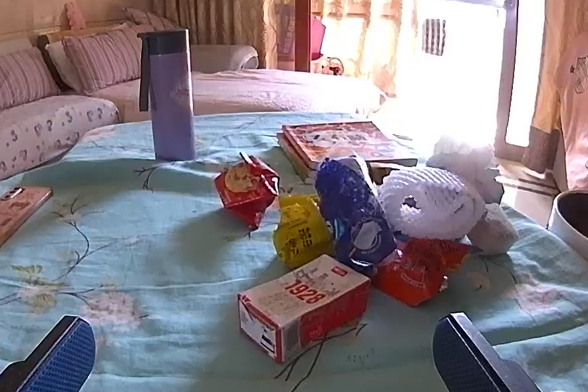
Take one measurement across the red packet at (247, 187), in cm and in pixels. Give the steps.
Real size ≈ 6.3 cm
Edges: (230, 210), (265, 164)
Size in the image = √((265 - 230)² + (210 - 164)²) = 58 px
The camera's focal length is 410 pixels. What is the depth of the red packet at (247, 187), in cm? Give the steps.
Distance = focal length × real size / size in the image = 410 × 6.3 / 58 = 44.5 cm
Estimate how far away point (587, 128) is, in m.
1.267
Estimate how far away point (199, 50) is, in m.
2.519
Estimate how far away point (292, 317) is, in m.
0.249
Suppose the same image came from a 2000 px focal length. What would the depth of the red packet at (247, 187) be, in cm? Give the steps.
Distance = focal length × real size / size in the image = 2000 × 6.3 / 58 = 217.2 cm
